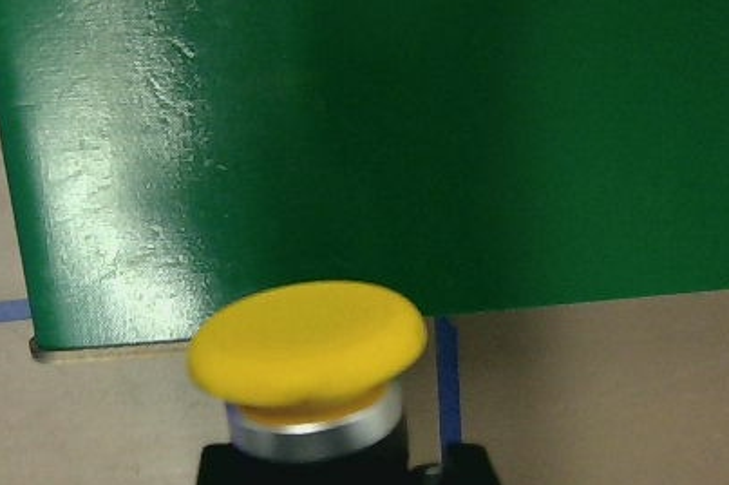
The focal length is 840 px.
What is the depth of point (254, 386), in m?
0.145
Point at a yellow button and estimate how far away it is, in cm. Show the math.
Position in the image: (299, 351)
Endpoints: (188, 360), (423, 342)
Apparent size = sqrt((423 - 188)^2 + (360 - 342)^2) = 236 px
True size ≈ 4.4 cm
Depth = focal length * true size / apparent size = 840 * 4.4 / 236 = 15.7 cm
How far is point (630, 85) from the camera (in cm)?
28.5
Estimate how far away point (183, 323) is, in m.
0.307
